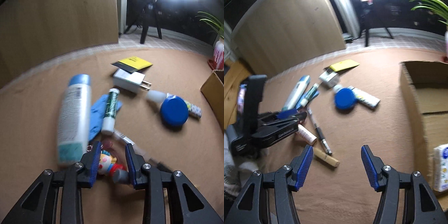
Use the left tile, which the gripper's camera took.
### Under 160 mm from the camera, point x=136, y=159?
yes

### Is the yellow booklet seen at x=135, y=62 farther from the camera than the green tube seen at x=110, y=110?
yes

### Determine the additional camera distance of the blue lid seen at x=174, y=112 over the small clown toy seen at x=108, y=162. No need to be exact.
by 34 mm

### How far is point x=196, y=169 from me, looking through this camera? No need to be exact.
I'd estimate 112 mm.

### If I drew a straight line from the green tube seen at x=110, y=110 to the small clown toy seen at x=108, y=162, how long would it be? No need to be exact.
roughly 71 mm

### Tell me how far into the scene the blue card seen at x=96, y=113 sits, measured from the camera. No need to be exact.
The depth is 158 mm.

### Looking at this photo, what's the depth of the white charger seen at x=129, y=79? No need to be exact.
Somewhere near 168 mm.

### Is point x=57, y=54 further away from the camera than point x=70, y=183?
yes

